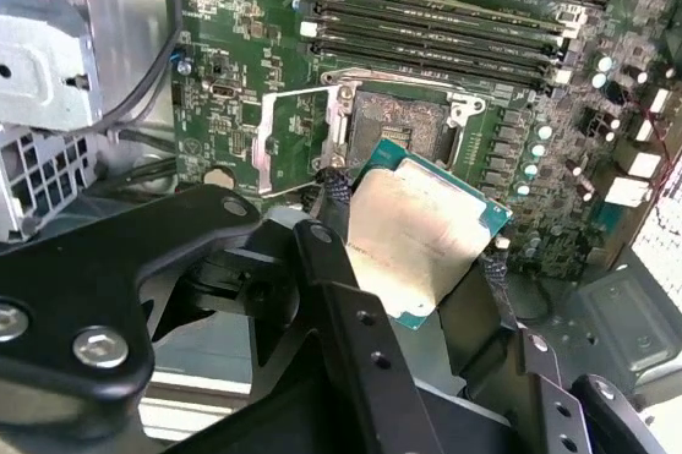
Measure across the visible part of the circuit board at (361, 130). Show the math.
True size ≈ 29.1 cm
Edges: (175, 130), (626, 130)
Size in the image = 626 − 175 = 451 px
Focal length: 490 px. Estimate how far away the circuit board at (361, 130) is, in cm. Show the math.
Distance = focal length × true size / size in the image = 490 × 29.1 / 451 = 31.6 cm
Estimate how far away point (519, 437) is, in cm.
8.9
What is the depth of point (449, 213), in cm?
14.1
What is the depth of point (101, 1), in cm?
28.6
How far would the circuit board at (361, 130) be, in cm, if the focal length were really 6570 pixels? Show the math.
Distance = focal length × true size / size in the image = 6570 × 29.1 / 451 = 423.9 cm
